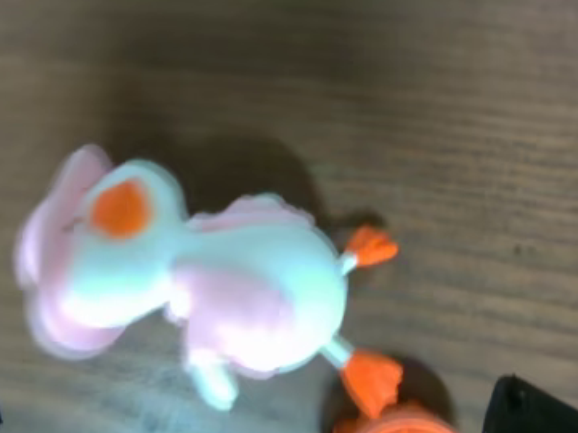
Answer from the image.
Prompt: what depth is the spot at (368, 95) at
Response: 205 mm

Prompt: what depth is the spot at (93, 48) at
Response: 194 mm

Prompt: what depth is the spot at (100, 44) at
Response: 195 mm

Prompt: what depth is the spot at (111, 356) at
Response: 195 mm

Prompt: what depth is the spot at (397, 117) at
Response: 207 mm

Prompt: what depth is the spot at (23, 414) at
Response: 192 mm

